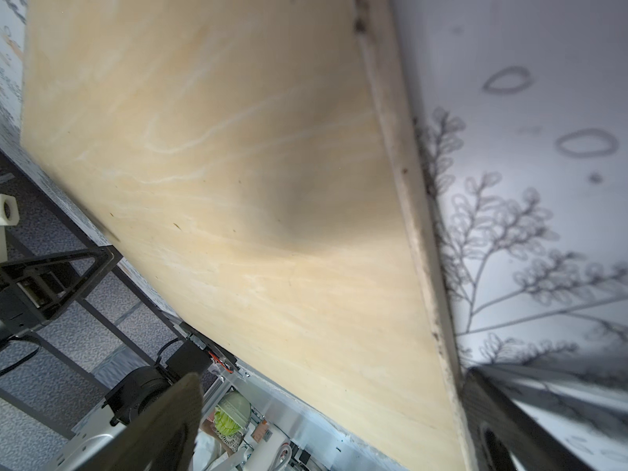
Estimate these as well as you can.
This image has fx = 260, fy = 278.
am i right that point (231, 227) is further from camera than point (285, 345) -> no
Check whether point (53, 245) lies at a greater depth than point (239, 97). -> yes
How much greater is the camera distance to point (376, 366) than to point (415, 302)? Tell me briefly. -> Something like 40 millimetres.
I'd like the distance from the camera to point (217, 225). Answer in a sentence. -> The camera is 127 millimetres from point (217, 225).
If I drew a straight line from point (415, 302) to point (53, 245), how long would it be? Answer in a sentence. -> The distance is about 815 millimetres.
